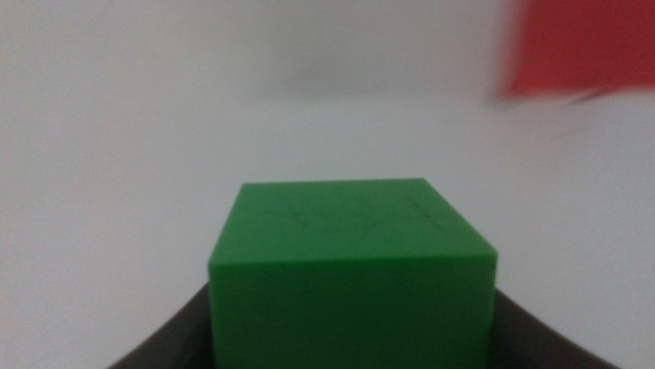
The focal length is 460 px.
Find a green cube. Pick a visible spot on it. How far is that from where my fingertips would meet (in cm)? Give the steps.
Where the fingertips would meet: at (342, 305), depth ~ 11.9 cm
Green cube: at (353, 264), depth ~ 9.0 cm
Forward = object depth - fingertip depth = 9.0 - 11.9 = -2.9 cm
Right of the fingertips ~ 0.1 cm
Down from the fingertips ~ -1.6 cm
Distance = sqrt(forward**2 + right**2 + down**2) = sqrt((-2.9)**2 + 0.1**2 + (-1.6)**2) = 3.3 cm
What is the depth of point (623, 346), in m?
0.25
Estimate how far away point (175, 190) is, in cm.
20.1
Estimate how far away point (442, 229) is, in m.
0.11
